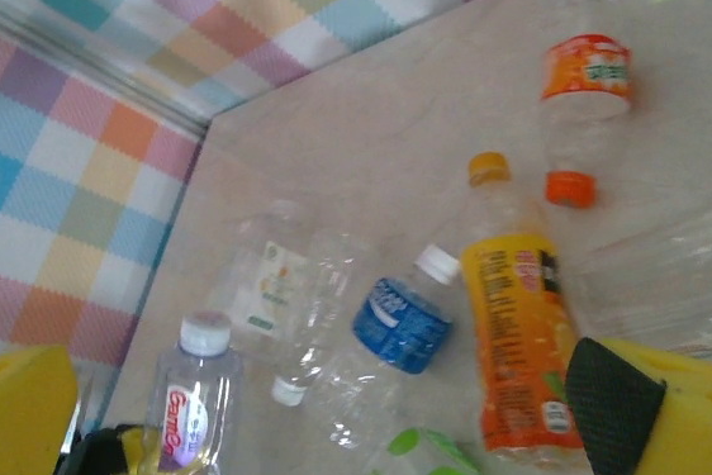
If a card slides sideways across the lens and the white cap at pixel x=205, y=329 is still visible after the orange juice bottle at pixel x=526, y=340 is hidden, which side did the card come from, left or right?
right
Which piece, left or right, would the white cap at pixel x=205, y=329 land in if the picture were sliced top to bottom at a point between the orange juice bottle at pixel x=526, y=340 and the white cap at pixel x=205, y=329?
left
